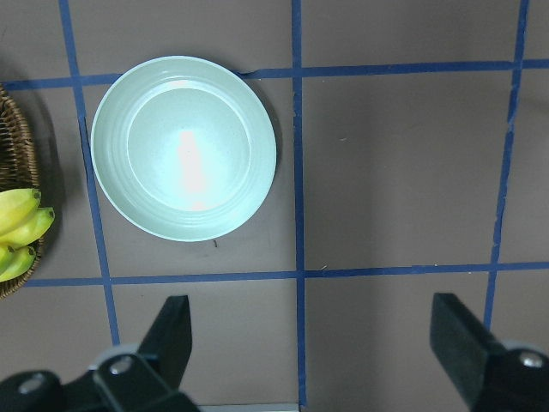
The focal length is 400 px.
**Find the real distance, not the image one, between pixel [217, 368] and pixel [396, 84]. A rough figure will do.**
about 41 cm

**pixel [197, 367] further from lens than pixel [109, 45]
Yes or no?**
yes

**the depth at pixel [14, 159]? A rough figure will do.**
about 44 cm

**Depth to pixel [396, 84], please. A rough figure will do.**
about 44 cm

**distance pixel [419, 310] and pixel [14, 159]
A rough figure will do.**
about 51 cm

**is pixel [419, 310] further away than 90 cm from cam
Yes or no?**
no

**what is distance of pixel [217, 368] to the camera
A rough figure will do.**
about 53 cm

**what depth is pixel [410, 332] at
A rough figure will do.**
about 52 cm

